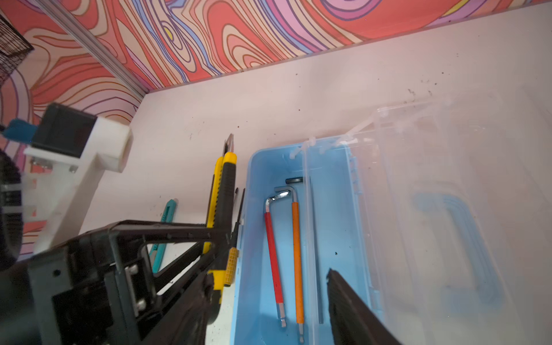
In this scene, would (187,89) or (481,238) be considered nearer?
(481,238)

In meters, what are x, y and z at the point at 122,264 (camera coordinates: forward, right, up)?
(0.111, -0.082, -0.050)

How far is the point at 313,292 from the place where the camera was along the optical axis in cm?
27.1

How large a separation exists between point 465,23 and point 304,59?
313 mm

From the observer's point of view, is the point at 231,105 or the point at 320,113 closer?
the point at 320,113

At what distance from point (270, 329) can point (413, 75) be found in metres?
0.478

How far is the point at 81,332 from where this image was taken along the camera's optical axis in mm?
100

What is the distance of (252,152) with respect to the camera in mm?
424

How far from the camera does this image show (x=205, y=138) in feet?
1.639

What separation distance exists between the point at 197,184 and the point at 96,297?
13.29 inches

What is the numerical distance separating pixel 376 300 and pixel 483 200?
0.200 m

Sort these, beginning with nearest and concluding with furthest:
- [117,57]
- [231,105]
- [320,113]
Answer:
[320,113] < [231,105] < [117,57]

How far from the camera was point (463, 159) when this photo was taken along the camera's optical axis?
278 mm

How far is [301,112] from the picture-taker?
42.4 centimetres

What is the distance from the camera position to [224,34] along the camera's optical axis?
53.0cm

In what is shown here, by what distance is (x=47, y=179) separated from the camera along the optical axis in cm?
12.4

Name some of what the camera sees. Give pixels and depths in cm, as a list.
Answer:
- light-blue tool kit (334,209): 30.9 cm

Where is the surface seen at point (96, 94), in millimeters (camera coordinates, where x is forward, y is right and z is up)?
(642, -560, 243)
